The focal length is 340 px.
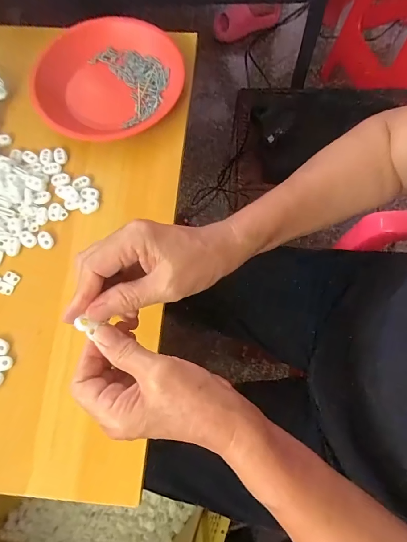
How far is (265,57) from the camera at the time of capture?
3.659 ft

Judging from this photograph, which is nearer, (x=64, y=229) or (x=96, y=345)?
(x=96, y=345)

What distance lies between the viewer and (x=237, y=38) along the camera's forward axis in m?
1.141

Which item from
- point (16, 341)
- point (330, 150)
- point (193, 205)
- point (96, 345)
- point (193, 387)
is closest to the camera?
point (193, 387)

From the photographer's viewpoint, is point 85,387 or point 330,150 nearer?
point 85,387

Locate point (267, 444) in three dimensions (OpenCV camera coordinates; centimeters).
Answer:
(4.5, 12.2, 23.2)

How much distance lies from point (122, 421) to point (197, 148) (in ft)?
3.078

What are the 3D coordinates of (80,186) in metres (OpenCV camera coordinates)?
(-0.151, -0.103, 0.421)

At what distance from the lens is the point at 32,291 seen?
38.9cm

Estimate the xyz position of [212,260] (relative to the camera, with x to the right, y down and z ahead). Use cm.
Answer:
(0.7, -0.8, 26.2)

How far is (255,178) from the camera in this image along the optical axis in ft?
2.081

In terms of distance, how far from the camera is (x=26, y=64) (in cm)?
48.7

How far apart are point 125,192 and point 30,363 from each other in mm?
222

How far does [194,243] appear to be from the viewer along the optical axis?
0.258m

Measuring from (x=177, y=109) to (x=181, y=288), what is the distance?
285 millimetres

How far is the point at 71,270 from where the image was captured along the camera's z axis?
397 mm

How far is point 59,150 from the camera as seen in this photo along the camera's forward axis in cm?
43.5

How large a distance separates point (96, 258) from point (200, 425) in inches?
5.45

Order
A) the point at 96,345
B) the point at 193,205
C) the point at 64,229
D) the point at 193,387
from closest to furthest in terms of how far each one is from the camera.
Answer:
the point at 193,387
the point at 96,345
the point at 64,229
the point at 193,205

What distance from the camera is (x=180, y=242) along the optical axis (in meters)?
0.253

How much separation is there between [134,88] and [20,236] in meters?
0.250

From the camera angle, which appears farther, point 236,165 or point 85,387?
point 236,165

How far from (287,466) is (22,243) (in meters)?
0.363
